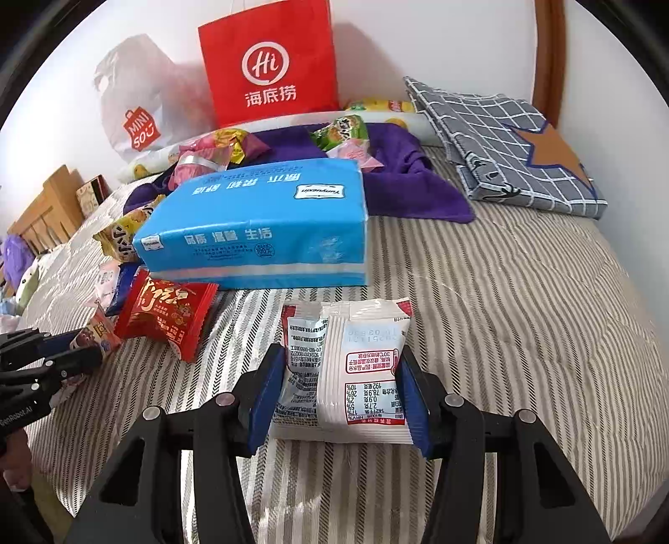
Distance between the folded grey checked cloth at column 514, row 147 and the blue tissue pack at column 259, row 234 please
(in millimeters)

375 millimetres

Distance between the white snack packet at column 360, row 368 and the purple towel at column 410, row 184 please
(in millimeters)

156 millimetres

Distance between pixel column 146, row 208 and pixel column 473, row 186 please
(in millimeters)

318 millimetres

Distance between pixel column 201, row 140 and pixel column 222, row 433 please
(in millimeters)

358 millimetres

